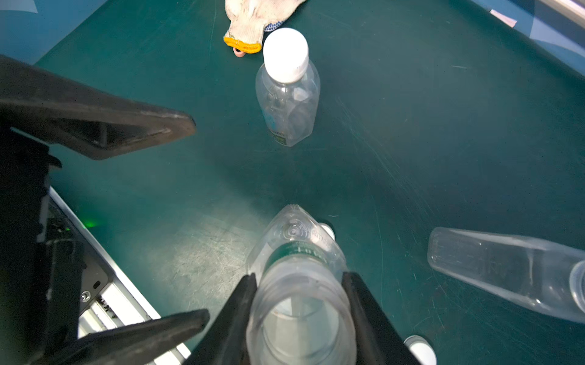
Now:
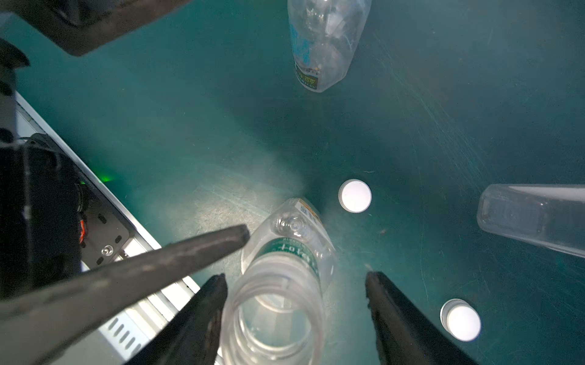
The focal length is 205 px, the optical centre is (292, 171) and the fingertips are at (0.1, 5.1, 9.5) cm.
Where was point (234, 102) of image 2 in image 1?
[215, 155]
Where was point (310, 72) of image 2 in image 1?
[278, 134]
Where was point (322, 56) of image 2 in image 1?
[286, 125]
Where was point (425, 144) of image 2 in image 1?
[381, 191]
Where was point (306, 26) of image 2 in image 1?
[270, 105]
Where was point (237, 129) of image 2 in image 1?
[217, 178]
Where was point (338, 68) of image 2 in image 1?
[305, 127]
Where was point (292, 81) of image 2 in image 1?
[266, 137]
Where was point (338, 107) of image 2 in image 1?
[306, 159]
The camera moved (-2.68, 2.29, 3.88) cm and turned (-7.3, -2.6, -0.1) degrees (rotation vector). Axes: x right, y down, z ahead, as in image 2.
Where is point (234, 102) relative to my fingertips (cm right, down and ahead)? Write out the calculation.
Match in image 1: (215, 155)
Lens distortion: small, but non-square pixels can throw off triangulation
Depth ≈ 28.9 cm
Right of the camera ≈ -8.3 cm
Down from the camera ≈ -9.0 cm
From the fingertips = (right, down, depth) - fingertips = (-8.3, -9.0, 28.9) - (0.1, 5.1, 9.5) = (-8.4, -14.1, 19.4) cm
Between the fingers? no
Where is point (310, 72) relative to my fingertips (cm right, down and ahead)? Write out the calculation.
Match in image 1: (278, 134)
Lens distortion: small, but non-square pixels can throw off triangulation
Depth ≈ 23.9 cm
Right of the camera ≈ 2.0 cm
Down from the camera ≈ -10.7 cm
From the fingertips = (right, down, depth) - fingertips = (2.0, -10.7, 23.9) - (0.1, 5.1, 9.5) = (1.9, -15.8, 14.4) cm
Between the fingers? no
